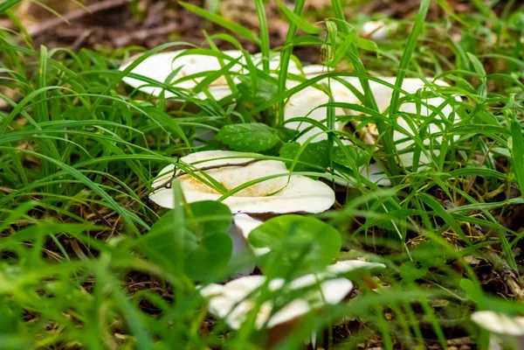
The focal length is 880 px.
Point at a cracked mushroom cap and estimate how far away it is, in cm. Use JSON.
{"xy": [308, 301], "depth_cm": 42.0}
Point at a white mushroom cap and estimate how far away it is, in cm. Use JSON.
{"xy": [252, 194], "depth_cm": 60.6}
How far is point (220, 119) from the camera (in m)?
0.697
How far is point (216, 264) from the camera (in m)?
0.461
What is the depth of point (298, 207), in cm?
52.4
